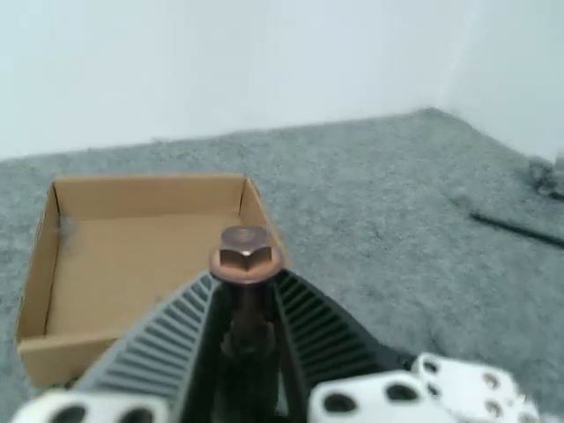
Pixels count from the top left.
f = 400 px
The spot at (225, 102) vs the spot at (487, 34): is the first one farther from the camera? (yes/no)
no
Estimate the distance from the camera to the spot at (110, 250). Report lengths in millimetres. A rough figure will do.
around 331 mm
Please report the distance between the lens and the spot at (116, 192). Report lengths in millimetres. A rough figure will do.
around 346 mm
